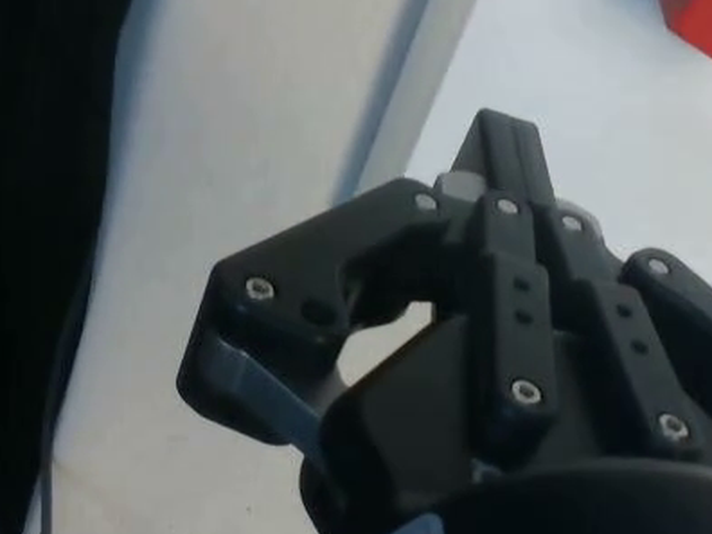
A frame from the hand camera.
Question: Estimate the camera's range to point (x=349, y=35).
A) 931 millimetres B) 4429 millimetres C) 427 millimetres D) 2031 millimetres
Answer: C

Question: Point (x=552, y=92) — depth?
A) 170 millimetres B) 269 millimetres C) 427 millimetres
Answer: C

Question: Please report the distance between the lens and point (x=513, y=90).
A) 770 millimetres B) 428 millimetres
Answer: B

